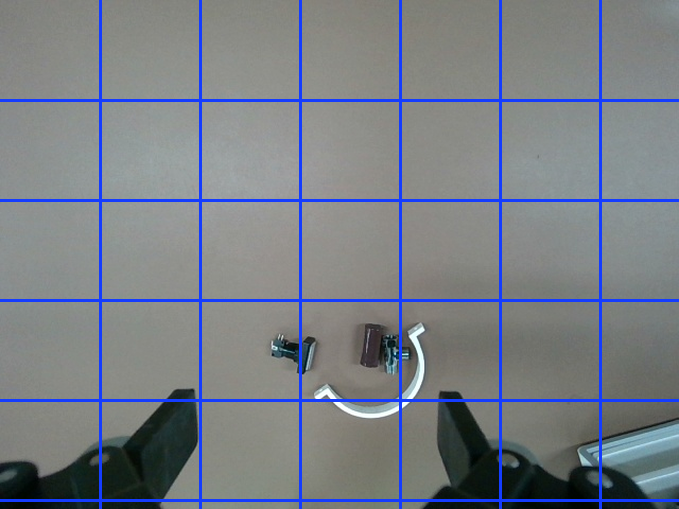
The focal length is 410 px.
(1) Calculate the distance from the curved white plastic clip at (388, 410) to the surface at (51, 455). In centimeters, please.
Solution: Approximately 54.9 centimeters.
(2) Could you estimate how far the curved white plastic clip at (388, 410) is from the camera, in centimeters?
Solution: Approximately 63.0 centimeters.
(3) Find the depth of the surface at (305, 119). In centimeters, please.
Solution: Approximately 60.1 centimeters.
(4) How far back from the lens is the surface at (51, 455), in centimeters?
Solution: Approximately 66.0 centimeters.
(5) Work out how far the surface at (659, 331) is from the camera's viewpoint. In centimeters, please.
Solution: Approximately 63.6 centimeters.
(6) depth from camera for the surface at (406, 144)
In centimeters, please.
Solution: Approximately 60.5 centimeters.
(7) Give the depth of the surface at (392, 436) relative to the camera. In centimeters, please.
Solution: Approximately 65.5 centimeters.
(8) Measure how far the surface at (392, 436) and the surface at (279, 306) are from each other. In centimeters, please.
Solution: Approximately 27.5 centimeters.
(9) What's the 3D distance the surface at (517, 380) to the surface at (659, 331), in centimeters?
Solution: Approximately 23.3 centimeters.
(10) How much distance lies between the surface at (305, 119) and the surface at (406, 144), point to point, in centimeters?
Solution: Approximately 15.4 centimeters.
